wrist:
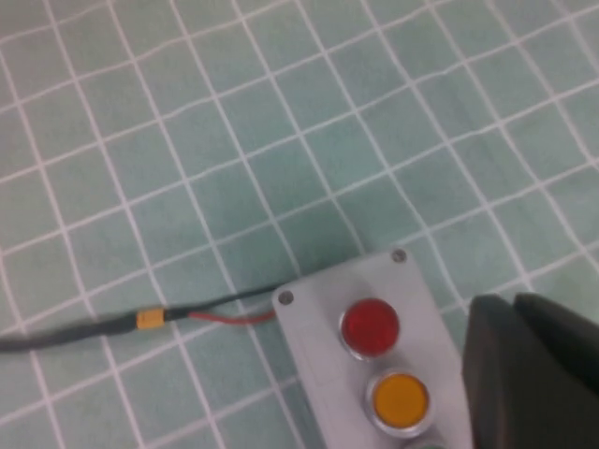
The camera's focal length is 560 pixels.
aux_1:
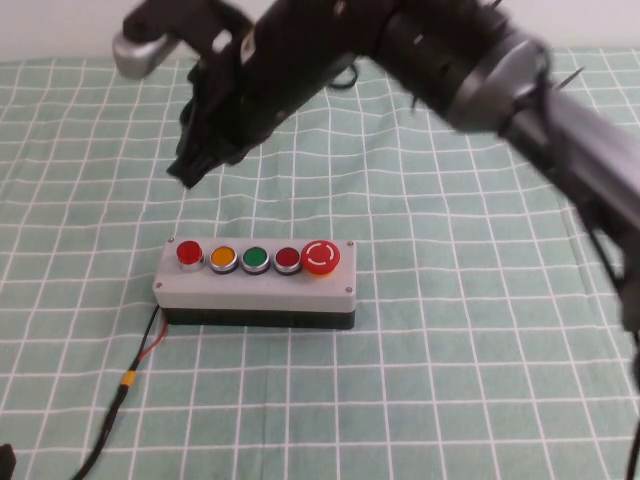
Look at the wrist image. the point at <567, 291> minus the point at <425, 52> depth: -0.045 metres
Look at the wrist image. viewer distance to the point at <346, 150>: 0.307 metres
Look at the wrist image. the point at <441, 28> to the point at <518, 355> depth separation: 0.254 metres
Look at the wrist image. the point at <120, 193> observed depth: 0.305 metres
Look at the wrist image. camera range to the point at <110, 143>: 0.315 metres
